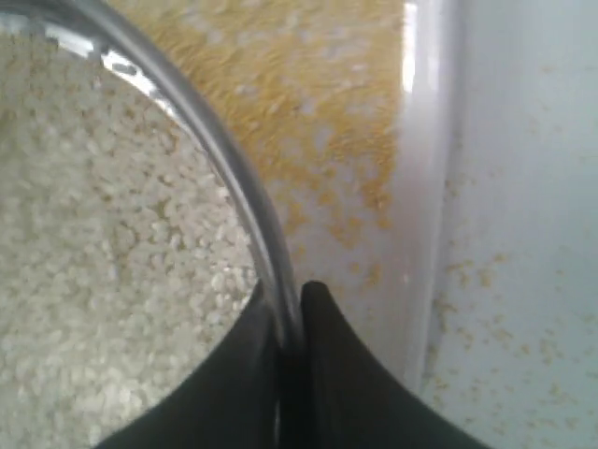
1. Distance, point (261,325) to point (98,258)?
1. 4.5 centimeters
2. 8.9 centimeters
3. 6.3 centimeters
3
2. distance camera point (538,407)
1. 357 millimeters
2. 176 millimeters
2
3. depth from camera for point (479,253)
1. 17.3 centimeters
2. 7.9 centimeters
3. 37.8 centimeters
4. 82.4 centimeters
1
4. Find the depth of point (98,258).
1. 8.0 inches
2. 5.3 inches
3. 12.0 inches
2
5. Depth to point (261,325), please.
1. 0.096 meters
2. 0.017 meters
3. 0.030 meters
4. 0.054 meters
1
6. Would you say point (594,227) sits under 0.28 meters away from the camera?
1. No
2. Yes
2
